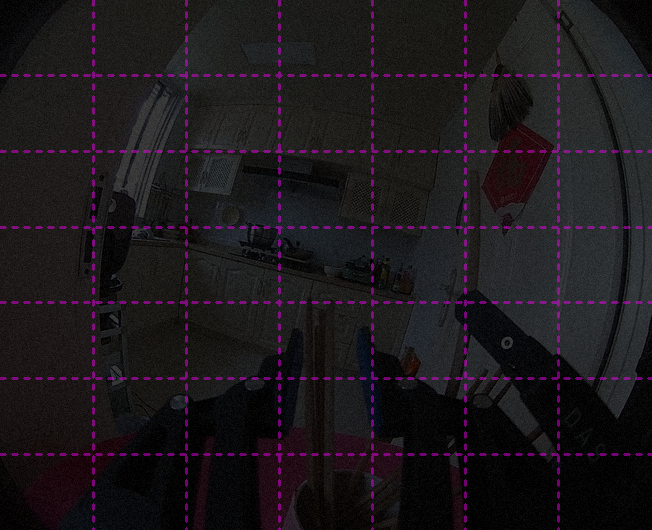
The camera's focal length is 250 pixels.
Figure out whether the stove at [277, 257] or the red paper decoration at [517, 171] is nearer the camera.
the red paper decoration

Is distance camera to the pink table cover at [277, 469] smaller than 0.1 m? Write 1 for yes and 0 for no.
0

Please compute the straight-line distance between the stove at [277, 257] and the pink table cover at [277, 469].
~2.12 m

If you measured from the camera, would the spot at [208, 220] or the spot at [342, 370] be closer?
the spot at [342, 370]

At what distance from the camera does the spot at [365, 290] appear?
~2.13 m

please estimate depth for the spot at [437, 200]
~1.90 m

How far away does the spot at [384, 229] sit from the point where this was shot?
~2.39 m

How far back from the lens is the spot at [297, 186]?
~2.35 m

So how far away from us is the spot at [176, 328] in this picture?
~2.09 m

